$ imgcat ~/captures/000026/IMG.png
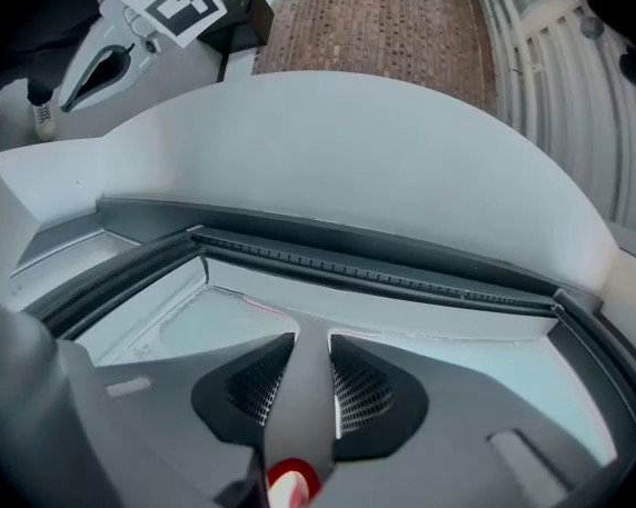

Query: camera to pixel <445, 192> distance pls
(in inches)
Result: 9.1
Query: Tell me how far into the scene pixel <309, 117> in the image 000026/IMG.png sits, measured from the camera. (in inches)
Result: 8.9
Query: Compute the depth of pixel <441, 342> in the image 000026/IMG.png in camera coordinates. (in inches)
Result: 7.9
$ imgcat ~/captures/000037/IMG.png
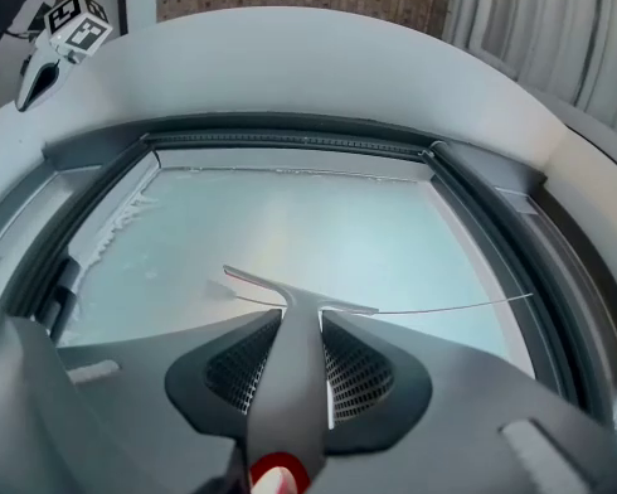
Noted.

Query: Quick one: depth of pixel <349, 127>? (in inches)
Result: 15.6
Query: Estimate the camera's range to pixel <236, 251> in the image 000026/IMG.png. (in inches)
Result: 9.0
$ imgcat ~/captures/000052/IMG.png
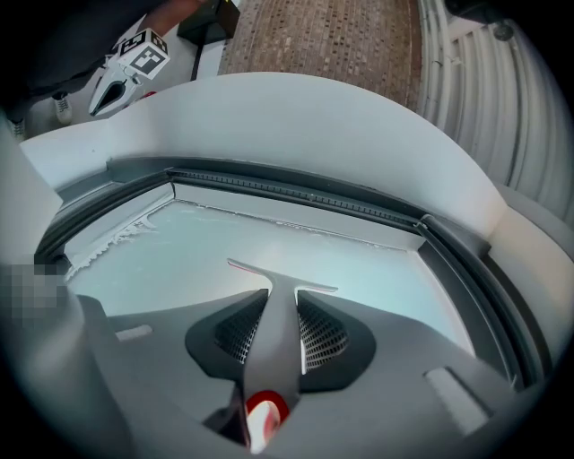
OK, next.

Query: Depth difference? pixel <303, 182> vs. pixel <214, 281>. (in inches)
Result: 6.2
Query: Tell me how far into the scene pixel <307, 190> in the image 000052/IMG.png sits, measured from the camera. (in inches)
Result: 12.0
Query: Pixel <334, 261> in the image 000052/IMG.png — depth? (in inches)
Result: 9.6
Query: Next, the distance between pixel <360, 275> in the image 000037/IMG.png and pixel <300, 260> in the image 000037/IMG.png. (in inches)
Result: 3.6
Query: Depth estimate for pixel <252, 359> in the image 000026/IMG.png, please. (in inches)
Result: 2.7
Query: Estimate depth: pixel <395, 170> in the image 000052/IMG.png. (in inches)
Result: 12.1
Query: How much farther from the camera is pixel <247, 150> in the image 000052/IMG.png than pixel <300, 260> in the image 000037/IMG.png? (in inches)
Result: 2.4
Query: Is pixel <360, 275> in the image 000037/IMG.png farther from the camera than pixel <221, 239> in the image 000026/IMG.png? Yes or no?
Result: yes
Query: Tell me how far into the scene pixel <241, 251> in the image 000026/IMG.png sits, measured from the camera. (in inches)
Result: 9.0
